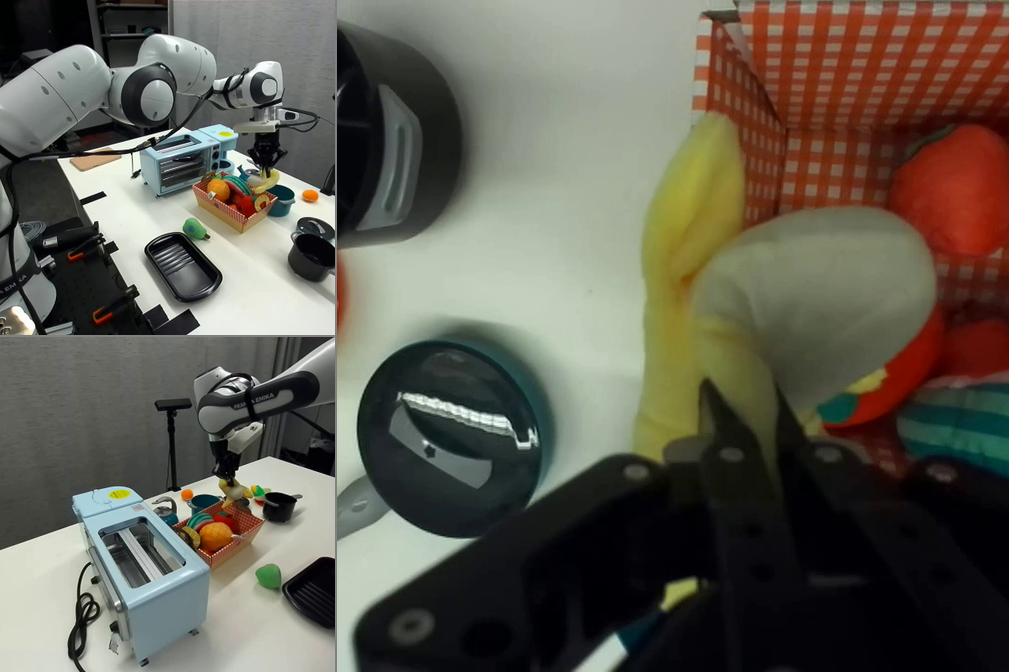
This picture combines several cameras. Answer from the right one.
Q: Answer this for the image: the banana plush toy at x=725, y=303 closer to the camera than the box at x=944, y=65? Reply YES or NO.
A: YES.
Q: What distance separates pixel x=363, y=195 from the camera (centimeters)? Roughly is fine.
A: Approximately 29 cm.
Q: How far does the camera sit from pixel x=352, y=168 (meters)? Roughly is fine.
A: Approximately 0.38 m.
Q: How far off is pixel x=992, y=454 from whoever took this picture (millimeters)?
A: Approximately 255 mm.
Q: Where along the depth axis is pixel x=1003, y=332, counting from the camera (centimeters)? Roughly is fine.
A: Approximately 30 cm.
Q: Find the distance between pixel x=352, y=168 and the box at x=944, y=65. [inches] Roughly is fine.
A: Approximately 12 in.
